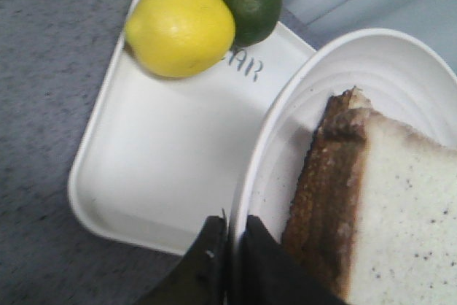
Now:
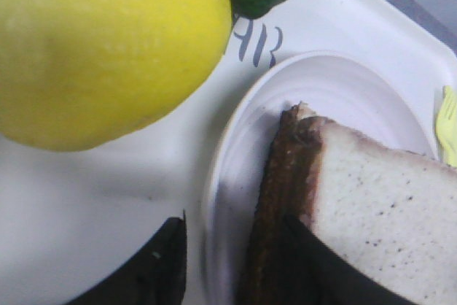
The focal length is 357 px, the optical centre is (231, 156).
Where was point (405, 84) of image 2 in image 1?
hidden
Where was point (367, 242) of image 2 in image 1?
moved
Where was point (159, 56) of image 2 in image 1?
[200, 33]
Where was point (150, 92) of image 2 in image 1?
[194, 46]
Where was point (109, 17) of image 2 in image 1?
[185, 16]
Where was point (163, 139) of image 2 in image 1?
[191, 92]
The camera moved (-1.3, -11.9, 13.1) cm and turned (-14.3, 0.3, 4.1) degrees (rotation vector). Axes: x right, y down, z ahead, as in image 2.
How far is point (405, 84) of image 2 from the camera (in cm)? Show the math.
Same point in image 1: hidden, so can't triangulate
Depth by eye ≈ 29.5 cm
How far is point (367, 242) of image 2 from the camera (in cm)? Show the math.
Same point in image 1: it moved, so can't triangulate
Depth by eye ≈ 14.8 cm
